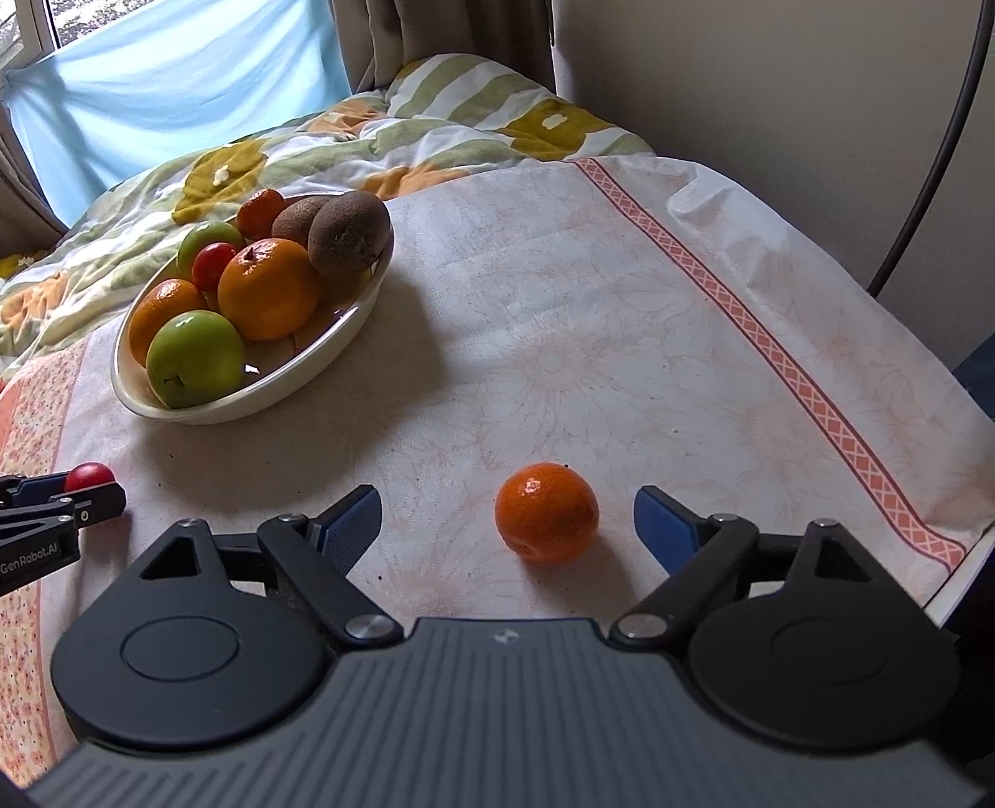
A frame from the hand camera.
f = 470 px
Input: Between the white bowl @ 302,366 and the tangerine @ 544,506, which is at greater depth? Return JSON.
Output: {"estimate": "white bowl"}
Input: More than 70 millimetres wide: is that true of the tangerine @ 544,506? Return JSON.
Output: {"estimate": false}
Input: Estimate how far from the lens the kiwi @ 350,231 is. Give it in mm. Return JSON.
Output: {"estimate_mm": 211}
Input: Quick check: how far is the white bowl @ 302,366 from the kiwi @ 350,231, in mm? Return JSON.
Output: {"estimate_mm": 70}
